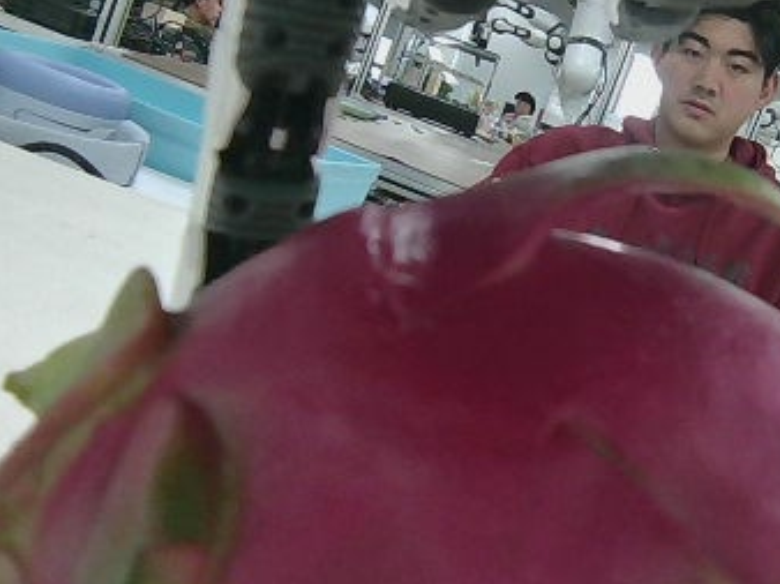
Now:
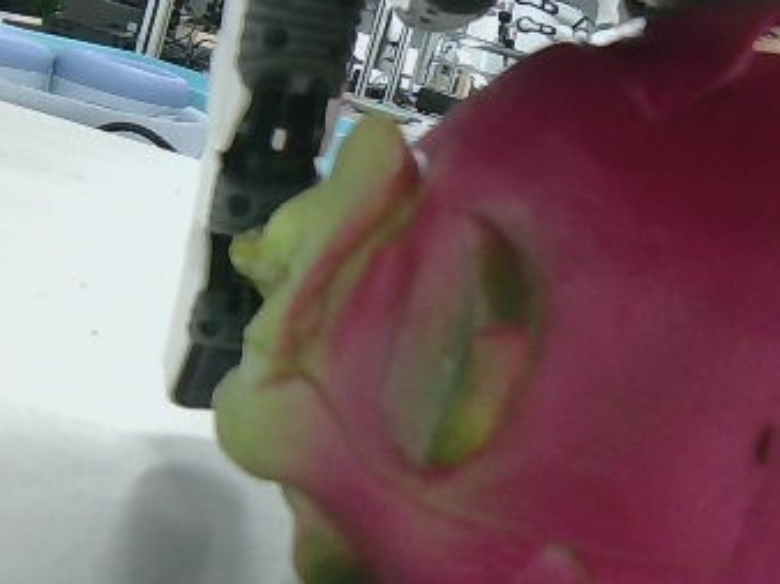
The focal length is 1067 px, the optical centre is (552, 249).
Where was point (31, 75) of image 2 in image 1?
out of view
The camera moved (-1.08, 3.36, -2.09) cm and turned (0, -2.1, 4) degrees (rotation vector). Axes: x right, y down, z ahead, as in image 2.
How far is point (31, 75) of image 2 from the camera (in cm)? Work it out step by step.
In image 1: out of view, so can't triangulate
Depth ≈ 70.3 cm
